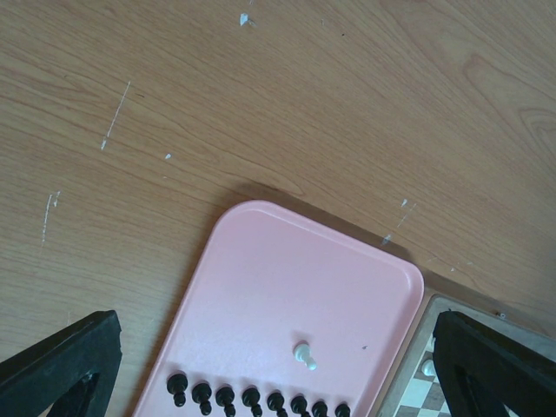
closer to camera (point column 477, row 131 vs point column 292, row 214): point column 292, row 214
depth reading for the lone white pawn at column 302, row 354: 294 millimeters
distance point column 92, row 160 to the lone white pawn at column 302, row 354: 225 millimeters
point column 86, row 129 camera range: 210 millimeters
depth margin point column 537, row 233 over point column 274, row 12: 160 millimeters
